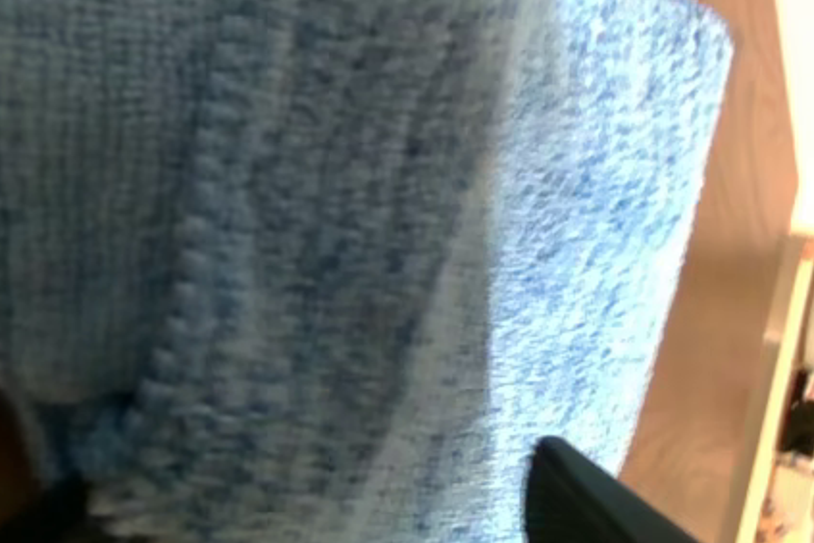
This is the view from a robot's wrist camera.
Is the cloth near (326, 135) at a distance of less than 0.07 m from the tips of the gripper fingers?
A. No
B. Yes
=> B
